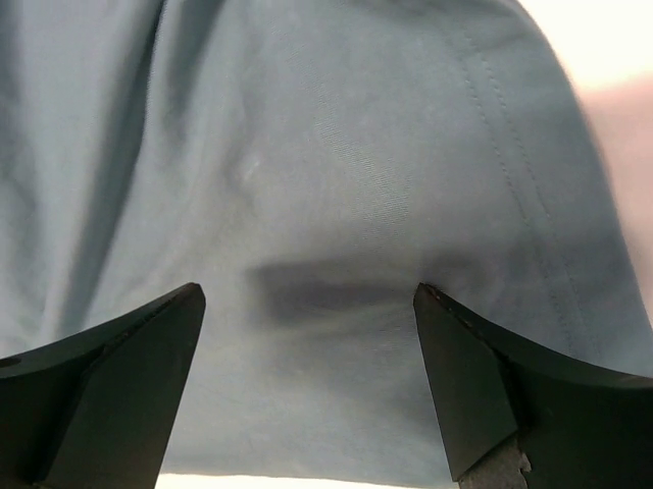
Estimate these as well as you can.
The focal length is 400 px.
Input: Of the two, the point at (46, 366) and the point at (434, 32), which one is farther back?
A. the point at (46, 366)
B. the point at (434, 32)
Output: B
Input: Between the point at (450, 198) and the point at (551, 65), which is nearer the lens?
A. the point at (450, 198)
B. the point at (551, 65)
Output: B
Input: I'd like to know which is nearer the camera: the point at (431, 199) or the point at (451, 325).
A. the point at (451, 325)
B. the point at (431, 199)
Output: A
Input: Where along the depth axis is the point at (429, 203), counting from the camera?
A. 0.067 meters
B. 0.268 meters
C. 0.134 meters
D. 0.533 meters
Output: C
